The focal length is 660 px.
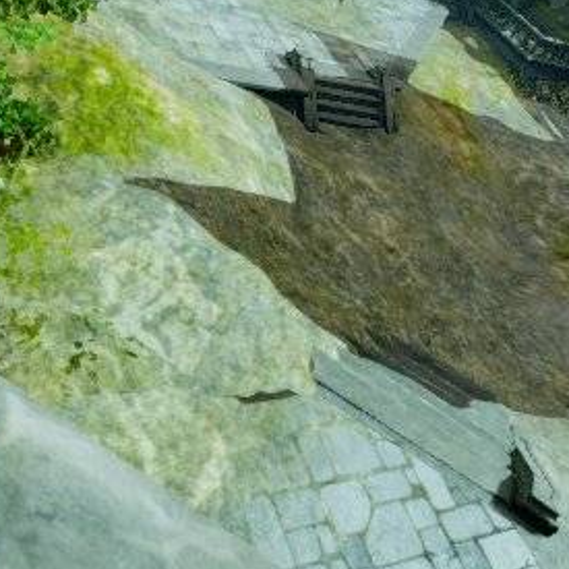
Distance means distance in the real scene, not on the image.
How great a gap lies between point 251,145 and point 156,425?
7819 mm

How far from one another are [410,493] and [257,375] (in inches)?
107

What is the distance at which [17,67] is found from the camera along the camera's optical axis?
10.9 m

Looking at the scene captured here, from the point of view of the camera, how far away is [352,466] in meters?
9.83

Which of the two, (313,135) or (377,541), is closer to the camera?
(377,541)

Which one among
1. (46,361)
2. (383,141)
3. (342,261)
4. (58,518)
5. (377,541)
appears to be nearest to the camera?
(58,518)

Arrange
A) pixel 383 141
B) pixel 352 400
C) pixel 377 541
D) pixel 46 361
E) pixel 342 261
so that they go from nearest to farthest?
pixel 46 361 → pixel 377 541 → pixel 352 400 → pixel 342 261 → pixel 383 141

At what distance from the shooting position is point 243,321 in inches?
408

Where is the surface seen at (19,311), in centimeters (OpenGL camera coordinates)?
(-347, -32, -848)

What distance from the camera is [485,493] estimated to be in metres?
10.6

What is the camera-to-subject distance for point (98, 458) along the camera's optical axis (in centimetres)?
78

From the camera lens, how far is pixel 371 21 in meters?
23.4

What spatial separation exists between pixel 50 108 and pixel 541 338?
12.3 meters

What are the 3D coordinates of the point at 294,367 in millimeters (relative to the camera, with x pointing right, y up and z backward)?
(121, -1221, -10445)

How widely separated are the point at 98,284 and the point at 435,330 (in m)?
7.90

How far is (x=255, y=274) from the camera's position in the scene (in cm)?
1113

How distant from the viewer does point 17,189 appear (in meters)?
9.42

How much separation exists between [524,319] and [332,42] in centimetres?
1023

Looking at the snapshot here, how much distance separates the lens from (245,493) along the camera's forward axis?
877 centimetres

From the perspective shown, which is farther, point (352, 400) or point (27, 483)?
point (352, 400)

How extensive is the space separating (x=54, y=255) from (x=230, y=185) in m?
4.40

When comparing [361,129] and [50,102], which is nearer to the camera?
[50,102]

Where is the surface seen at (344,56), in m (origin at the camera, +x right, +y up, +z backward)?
(1.81, 7.13, -20.09)
